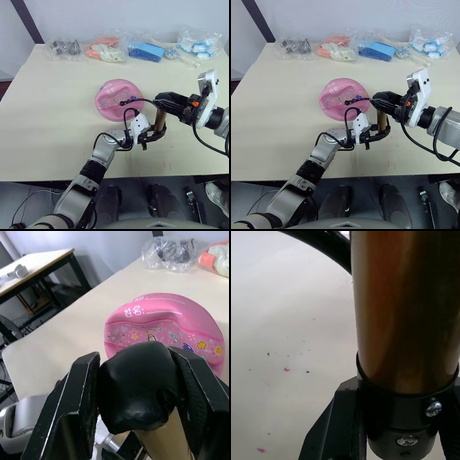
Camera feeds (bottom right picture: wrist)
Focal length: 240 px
how far is it the black bottom cap at (403,423) to the point at (358,361)
a: 0.011m b: 0.095m c: 0.023m d: 0.047m
Answer:
c
Depth to the point at (294,341), please.
a: 0.079m b: 0.387m c: 0.134m d: 0.228m
Answer:
d
What is the depth value of the point at (358,361)?
a: 0.040m b: 0.072m
Answer:
b
Measure the point at (416,398) to the point at (294,341), straight line.
a: 0.109m b: 0.296m c: 0.179m
Answer:
c
Can you tell if the point at (407,375) is more than 0.047m away from the camera?
a: No b: Yes
Answer:
b
Estimate how far the point at (413,437) lies from the point at (407,375) in the physical scene.
a: 0.026m b: 0.008m c: 0.005m d: 0.015m
Answer:
a
Report the point-to-point distance between the point at (434,431) and the point at (454,390).
a: 0.016m b: 0.032m
Answer:
a
